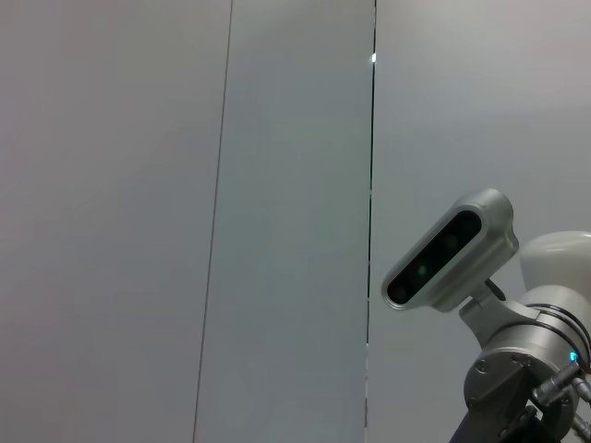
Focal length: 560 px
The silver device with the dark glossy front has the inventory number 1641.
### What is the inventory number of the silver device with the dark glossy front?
Its inventory number is 1641.

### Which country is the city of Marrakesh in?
Morocco

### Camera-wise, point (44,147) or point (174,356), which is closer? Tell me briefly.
Of point (174,356) and point (44,147), the one nearer the lens is point (44,147).

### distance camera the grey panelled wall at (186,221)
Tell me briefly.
Measured from the camera, the grey panelled wall at (186,221) is 61.5 cm away.

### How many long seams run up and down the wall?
There are two long seams running up and down the wall.

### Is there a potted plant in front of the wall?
No, there is no potted plant in the photo.

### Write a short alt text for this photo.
A silver camera-like device mounted on a robot arm in front of a pale, plain wall.

